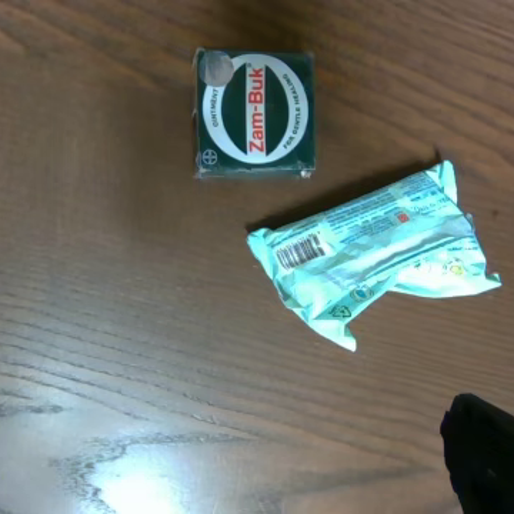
If horizontal pixel positions are counted from the image's left edge, is the barcode's value smaller or larger than the gripper's?
(1) smaller
(2) larger
(2) larger
If someone named the wrong side of the teal packet near <391, 242> for the barcode from the camera's view, which side would a correction say: left or right?
(1) left
(2) right
(1) left
